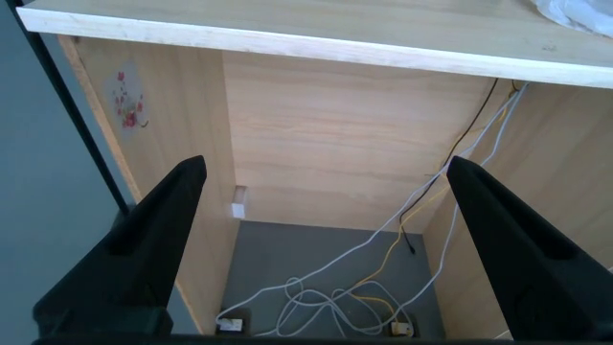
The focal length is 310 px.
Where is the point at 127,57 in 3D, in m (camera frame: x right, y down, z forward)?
(-0.218, -0.160, 0.394)

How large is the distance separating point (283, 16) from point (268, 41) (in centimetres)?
9.5

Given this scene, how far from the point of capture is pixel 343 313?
111.3cm

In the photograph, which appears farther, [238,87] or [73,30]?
[238,87]

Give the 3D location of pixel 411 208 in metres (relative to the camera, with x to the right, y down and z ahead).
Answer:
(0.384, 0.075, 1.212)

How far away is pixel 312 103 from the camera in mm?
901

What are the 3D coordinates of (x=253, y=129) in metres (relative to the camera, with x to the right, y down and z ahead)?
(-0.160, -0.173, 0.970)

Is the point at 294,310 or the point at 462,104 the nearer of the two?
the point at 462,104

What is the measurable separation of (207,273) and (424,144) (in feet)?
2.38

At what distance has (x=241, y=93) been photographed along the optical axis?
0.88m

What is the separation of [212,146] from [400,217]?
771 mm

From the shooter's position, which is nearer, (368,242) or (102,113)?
(102,113)

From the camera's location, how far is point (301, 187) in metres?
1.15

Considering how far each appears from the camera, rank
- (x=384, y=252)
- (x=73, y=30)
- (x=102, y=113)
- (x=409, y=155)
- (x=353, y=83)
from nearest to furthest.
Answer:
(x=73, y=30) → (x=102, y=113) → (x=353, y=83) → (x=409, y=155) → (x=384, y=252)

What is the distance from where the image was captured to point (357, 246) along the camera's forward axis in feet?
4.17

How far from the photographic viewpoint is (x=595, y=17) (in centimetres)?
35.1

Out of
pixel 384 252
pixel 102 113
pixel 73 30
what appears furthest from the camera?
pixel 384 252

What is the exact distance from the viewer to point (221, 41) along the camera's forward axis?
0.24 m

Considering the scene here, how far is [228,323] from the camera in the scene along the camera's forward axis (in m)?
1.06

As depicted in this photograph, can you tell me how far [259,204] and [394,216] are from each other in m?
0.51

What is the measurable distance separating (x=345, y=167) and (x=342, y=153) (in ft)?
0.20

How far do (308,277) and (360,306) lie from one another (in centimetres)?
20.2

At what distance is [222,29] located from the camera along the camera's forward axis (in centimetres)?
23.5
